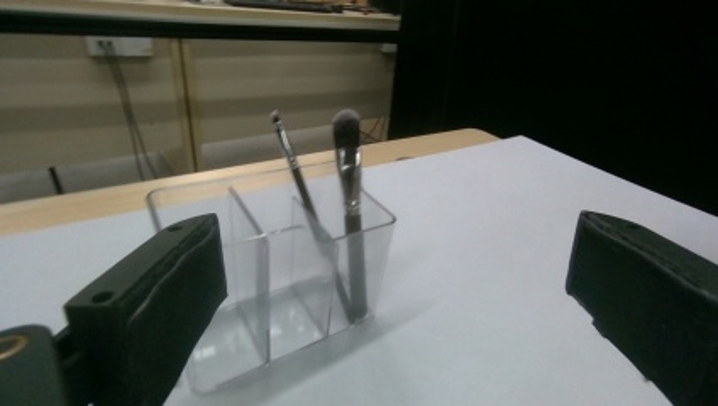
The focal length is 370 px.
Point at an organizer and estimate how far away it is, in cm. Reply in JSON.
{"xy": [302, 268], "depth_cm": 19.6}
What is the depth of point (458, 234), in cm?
37.2
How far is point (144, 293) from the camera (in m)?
0.061
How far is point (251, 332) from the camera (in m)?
0.201
